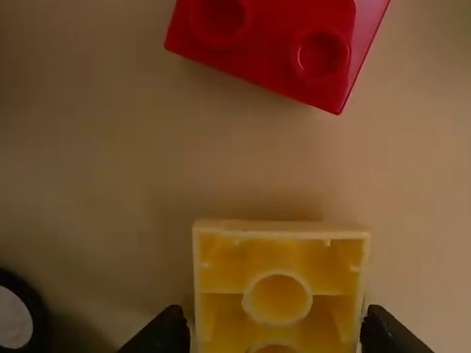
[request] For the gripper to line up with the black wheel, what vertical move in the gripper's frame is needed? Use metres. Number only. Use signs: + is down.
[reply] -0.011
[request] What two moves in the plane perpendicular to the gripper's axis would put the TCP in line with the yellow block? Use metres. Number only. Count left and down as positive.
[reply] -0.001, -0.009
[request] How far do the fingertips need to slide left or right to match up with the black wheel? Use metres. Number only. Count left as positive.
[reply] 0.058
